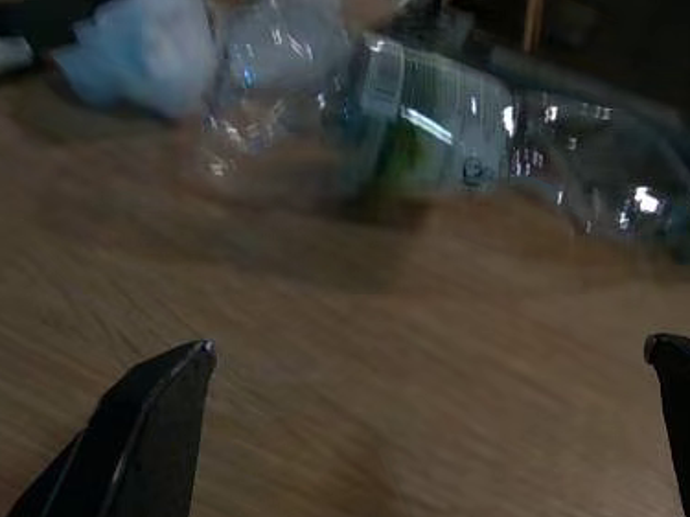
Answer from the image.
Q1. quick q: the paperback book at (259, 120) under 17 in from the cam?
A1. Paperback book not found.

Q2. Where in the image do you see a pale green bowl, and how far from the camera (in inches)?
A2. Pale green bowl not found.

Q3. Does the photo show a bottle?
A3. Yes.

